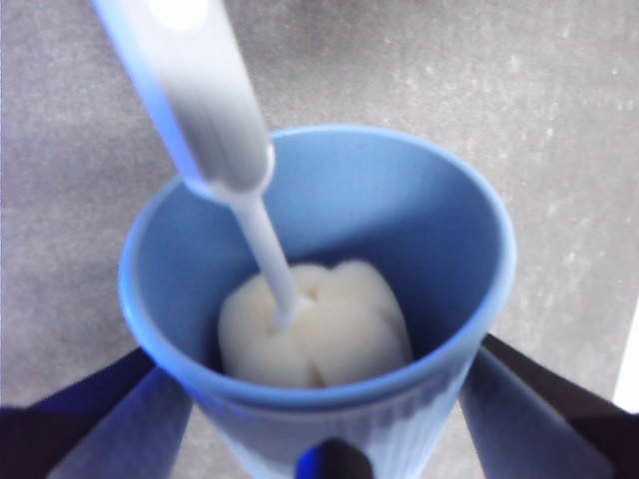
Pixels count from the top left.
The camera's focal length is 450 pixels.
### Is the spot at 161,80 more remote from the camera than the spot at 545,149?
no

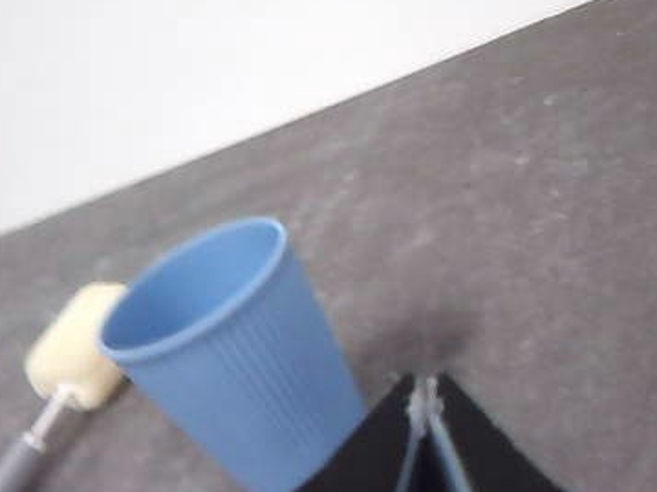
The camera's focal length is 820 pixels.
### Is the spot at 507,392 more remote from the camera than the spot at 586,48?
no

